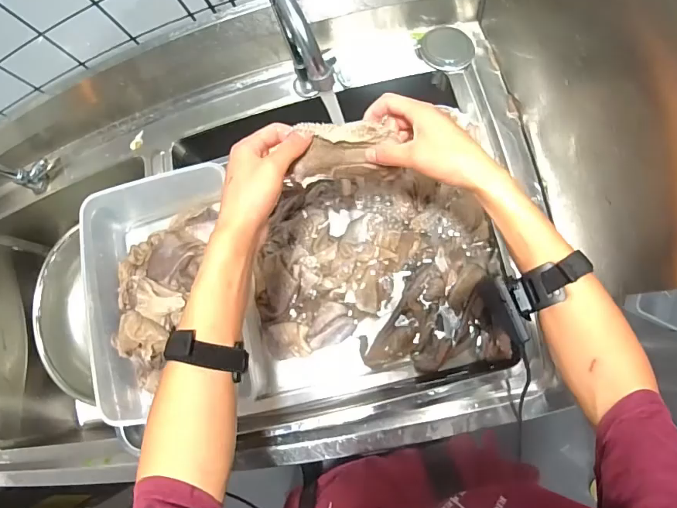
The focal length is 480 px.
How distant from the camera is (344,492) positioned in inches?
18.43

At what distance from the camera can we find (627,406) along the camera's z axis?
325 millimetres

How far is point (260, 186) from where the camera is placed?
41.0 cm

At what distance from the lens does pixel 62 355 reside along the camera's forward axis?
872mm

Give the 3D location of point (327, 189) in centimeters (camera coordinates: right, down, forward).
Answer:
(-1.5, -8.8, 64.8)

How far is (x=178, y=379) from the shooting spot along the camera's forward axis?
1.165 ft

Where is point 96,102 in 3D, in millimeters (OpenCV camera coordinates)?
(-389, -257, 677)

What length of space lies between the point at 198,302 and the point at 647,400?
381 mm

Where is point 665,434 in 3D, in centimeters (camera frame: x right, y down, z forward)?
(24.6, 12.6, 27.6)

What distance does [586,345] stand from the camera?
0.360m

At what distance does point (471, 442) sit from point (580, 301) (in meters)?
0.254

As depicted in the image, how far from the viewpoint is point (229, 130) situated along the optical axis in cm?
73.2

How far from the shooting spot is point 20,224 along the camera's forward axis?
0.893m

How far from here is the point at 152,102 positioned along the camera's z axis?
2.366ft
